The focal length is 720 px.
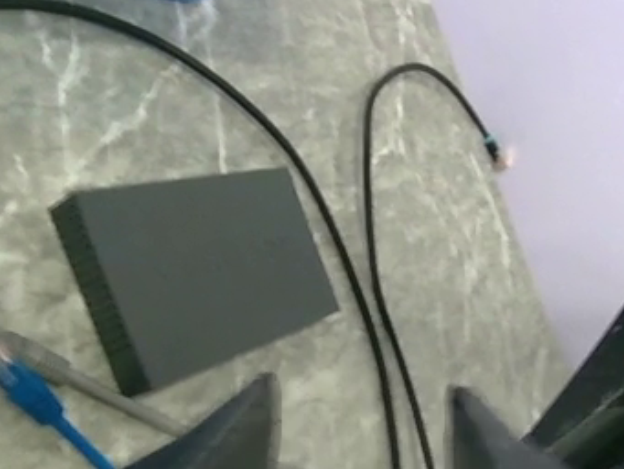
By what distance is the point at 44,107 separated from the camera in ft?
1.261

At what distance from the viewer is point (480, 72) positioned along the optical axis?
2.653 ft

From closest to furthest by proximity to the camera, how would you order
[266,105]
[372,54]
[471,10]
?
[266,105]
[372,54]
[471,10]

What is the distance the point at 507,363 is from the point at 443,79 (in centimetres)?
29.9

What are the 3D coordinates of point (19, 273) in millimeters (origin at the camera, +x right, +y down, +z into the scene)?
(-133, 19, 341)

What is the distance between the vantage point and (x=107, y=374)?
354 millimetres

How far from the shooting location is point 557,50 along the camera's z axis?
754 millimetres

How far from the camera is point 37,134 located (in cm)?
37.6

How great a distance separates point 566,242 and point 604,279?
0.058 meters

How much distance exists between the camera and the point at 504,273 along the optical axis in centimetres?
72.8

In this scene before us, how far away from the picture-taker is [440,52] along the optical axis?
78.2 cm

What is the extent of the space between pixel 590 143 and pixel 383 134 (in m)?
0.258

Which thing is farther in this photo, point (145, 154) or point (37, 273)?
point (145, 154)

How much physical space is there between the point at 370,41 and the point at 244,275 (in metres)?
0.339

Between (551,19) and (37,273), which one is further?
(551,19)

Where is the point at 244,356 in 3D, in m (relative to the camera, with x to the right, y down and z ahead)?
(-0.039, 0.072, 0.423)

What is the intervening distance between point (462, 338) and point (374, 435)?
16.8 cm

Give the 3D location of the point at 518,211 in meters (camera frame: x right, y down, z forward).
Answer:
(0.235, -0.026, 0.801)

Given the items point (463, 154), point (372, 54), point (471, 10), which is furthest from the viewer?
point (471, 10)

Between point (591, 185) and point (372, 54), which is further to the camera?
point (591, 185)

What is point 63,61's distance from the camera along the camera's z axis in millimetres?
404

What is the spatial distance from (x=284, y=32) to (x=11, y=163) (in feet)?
0.887

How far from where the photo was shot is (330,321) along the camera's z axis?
493 millimetres
